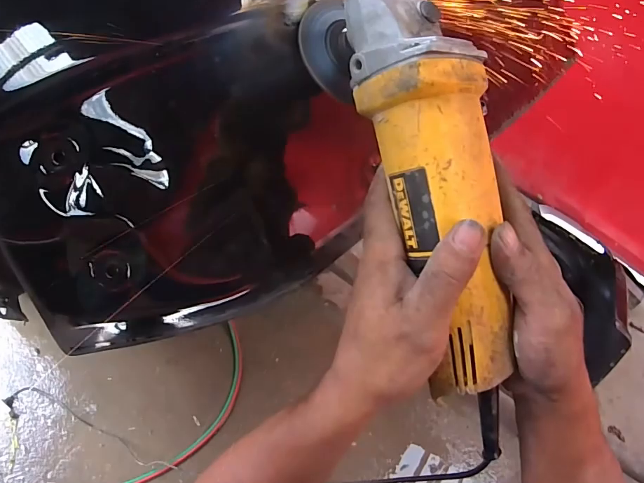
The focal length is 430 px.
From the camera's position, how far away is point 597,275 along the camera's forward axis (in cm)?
205.6

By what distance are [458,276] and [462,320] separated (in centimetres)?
3.5

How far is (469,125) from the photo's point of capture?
22.2 centimetres

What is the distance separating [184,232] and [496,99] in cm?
41.2

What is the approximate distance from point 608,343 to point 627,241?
942 mm

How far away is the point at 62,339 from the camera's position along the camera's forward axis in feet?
0.74

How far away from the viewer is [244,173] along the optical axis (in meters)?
0.28

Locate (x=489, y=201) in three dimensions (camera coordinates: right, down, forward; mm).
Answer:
(95, -22, 228)

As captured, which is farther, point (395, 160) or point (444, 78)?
point (395, 160)

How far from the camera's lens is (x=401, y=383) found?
0.23 m

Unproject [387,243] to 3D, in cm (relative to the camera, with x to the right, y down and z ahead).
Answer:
(3.8, 0.1, 24.4)

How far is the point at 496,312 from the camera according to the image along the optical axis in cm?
23.2

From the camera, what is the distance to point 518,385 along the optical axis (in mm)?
261

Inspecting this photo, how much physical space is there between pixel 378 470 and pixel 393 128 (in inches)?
59.31

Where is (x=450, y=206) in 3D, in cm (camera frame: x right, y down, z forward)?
(6.9, -1.8, 22.1)

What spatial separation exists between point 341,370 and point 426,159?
0.13 meters

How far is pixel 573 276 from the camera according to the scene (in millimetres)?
2024

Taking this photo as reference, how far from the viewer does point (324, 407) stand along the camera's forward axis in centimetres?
25.5

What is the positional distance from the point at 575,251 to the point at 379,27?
92.31 inches
